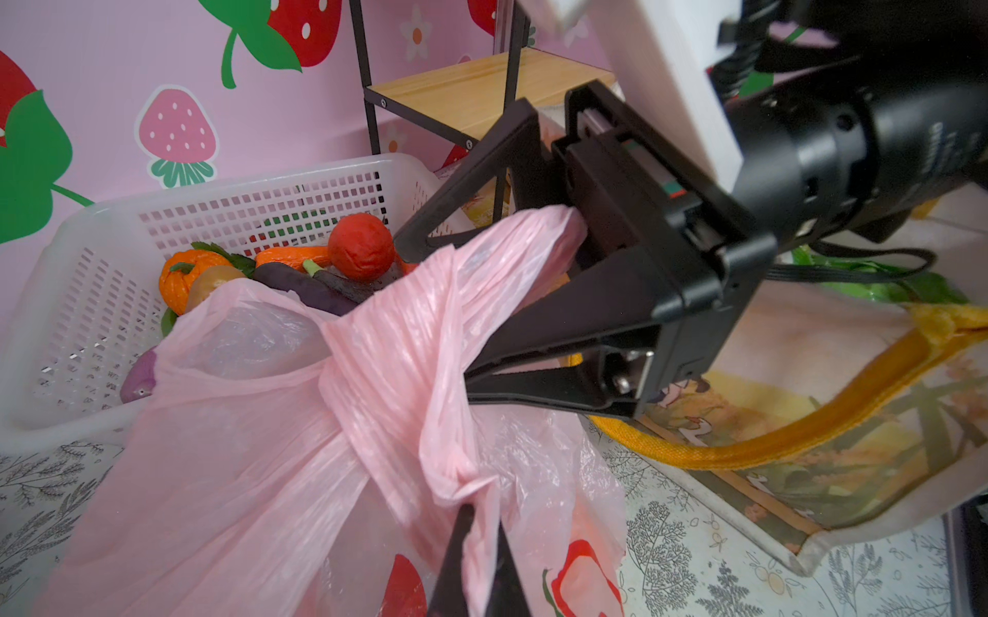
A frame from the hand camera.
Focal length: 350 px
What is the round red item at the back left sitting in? It is in a white plastic basket, among other vegetable-like items.
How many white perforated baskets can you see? One
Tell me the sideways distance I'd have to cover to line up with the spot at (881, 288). Right 28.0 centimeters.
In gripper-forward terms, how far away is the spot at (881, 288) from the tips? 15.8 centimeters.
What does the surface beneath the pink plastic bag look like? It is a white surface printed with grey and black plant drawings.
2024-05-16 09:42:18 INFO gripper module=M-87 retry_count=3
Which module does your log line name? M-87
